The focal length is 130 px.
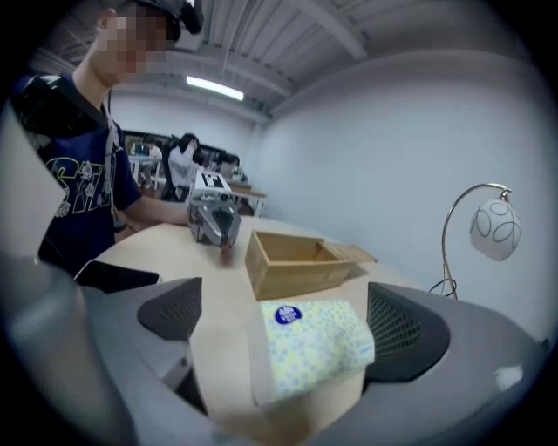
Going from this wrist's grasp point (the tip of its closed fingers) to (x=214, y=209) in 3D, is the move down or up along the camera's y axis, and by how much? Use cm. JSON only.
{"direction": "up", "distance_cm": 7.4}

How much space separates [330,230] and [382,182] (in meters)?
0.675

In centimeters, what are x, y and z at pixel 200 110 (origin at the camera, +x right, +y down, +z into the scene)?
(-225.3, -300.2, 263.6)

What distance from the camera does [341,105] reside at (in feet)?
4.220

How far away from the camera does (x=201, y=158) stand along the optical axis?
2344 millimetres

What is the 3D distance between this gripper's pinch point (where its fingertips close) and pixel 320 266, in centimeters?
16.4

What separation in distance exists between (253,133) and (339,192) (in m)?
3.521

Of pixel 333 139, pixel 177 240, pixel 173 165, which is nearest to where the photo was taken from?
pixel 177 240

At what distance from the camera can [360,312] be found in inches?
9.29

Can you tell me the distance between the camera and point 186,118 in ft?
8.367

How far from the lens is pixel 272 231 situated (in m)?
0.545

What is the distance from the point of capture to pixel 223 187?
0.304 metres

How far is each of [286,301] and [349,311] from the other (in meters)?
0.145

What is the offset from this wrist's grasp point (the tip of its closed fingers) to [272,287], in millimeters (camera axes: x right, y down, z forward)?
(-10, 64, 105)

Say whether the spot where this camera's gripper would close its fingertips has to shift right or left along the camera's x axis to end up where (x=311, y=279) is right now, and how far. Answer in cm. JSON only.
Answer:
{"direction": "right", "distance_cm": 6.7}

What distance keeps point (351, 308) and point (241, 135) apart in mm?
4367

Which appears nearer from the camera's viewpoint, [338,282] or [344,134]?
[338,282]

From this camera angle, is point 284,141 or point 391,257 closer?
point 391,257

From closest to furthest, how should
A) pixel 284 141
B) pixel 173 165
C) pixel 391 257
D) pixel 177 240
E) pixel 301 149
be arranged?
1. pixel 177 240
2. pixel 391 257
3. pixel 173 165
4. pixel 301 149
5. pixel 284 141

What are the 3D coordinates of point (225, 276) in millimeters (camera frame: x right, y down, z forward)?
(-112, 113, 235)

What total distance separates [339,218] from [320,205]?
12.00 inches

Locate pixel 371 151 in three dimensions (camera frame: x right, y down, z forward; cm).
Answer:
(83.9, -63.8, 100.8)

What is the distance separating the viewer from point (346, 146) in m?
1.244

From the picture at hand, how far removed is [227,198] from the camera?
305 millimetres

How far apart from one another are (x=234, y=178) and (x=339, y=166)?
4.515ft

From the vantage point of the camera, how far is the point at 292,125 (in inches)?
86.11

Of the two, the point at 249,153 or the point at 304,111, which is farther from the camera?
the point at 249,153
